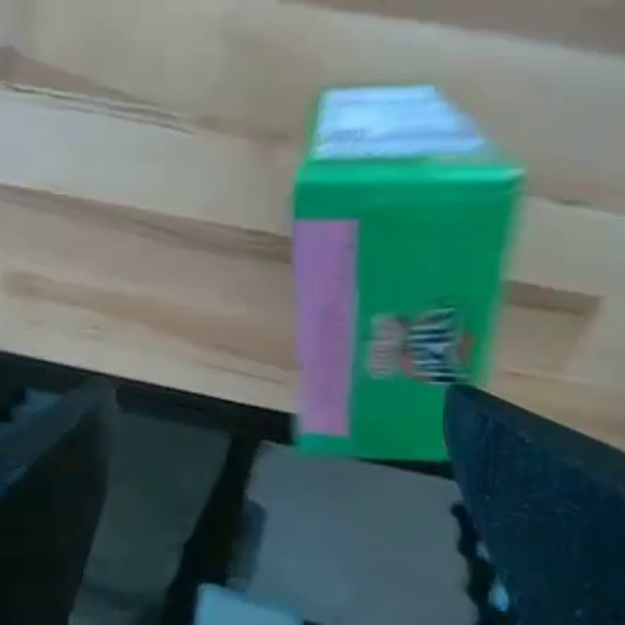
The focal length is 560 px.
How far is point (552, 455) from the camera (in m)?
0.075
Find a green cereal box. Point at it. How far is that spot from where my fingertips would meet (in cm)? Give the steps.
Where the fingertips would meet: pixel (285, 408), depth ~ 10.9 cm
Green cereal box: pixel (403, 278), depth ~ 11.0 cm
Forward = object depth - fingertip depth = 11.0 - 10.9 = 0.1 cm
Right of the fingertips ~ 2.3 cm
Down from the fingertips ~ -2.5 cm
Distance = sqrt(forward**2 + right**2 + down**2) = sqrt(0.1**2 + 2.3**2 + (-2.5)**2) = 3.4 cm
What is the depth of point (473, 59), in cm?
19.5
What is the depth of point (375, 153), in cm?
11.3
